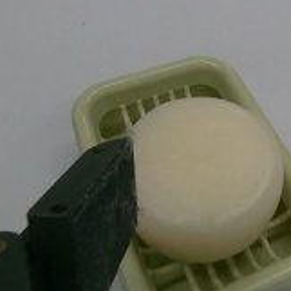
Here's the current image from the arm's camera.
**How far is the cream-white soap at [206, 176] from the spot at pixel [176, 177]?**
1.2 cm.

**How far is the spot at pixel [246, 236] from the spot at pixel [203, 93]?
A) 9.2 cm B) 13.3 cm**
A)

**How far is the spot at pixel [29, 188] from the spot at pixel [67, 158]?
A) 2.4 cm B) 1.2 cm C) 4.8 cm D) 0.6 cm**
A)

